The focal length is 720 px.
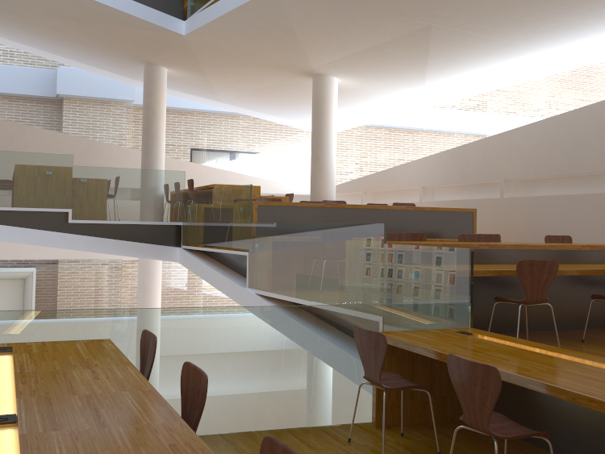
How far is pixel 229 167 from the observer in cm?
1588

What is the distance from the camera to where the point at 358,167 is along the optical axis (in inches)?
585

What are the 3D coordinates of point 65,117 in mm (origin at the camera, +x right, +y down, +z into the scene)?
(-4817, -2234, 14529)

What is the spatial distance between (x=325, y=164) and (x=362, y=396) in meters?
7.50

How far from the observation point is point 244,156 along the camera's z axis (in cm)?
1601

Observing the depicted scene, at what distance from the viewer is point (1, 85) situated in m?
14.1

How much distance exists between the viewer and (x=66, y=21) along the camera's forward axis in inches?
455

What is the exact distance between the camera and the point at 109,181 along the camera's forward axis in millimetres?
10292

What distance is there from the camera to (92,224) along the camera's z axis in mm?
10466

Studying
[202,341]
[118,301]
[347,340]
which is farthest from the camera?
[118,301]

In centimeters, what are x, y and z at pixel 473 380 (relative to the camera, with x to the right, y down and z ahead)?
(75, 67, 317)

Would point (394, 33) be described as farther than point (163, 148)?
No

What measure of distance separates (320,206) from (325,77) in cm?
382

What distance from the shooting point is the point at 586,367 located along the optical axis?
3548mm

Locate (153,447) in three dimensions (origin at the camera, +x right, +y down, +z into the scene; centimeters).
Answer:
(-44, 65, 215)

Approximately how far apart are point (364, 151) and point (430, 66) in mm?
4289

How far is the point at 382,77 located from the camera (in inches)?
454

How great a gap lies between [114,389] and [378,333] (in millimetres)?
1588

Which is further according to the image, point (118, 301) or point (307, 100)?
point (118, 301)

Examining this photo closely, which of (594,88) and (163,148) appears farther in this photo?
(163,148)

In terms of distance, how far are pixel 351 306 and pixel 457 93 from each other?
7.78 meters

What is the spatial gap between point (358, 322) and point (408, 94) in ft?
27.8

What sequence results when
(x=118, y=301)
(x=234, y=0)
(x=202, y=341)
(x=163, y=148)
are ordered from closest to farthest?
1. (x=202, y=341)
2. (x=234, y=0)
3. (x=163, y=148)
4. (x=118, y=301)
